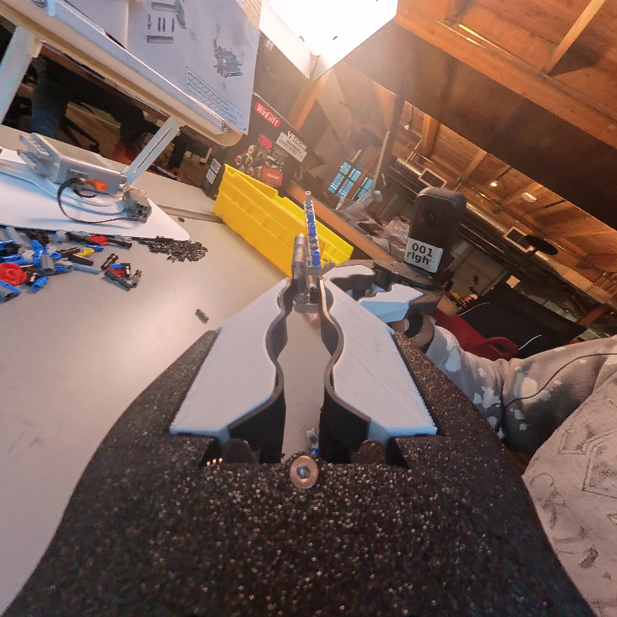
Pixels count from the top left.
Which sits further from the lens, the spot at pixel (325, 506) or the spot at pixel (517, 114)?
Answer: the spot at pixel (517, 114)
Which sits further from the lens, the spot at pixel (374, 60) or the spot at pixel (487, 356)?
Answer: the spot at pixel (374, 60)
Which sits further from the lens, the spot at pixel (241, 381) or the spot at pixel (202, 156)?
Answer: the spot at pixel (202, 156)
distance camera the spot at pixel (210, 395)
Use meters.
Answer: roughly 0.072 m
